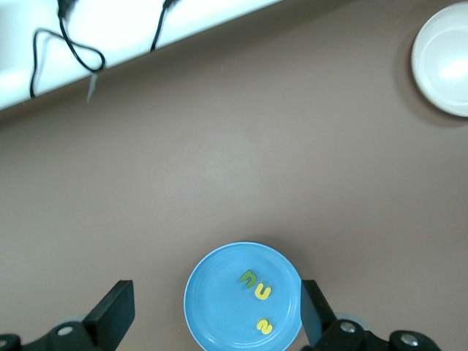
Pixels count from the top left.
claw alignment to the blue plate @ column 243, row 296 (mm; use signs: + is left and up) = (-21, -163)
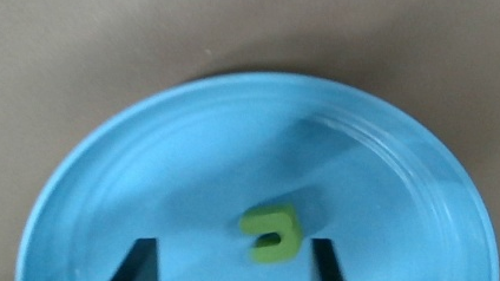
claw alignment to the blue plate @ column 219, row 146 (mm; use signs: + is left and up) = (+7, +35)
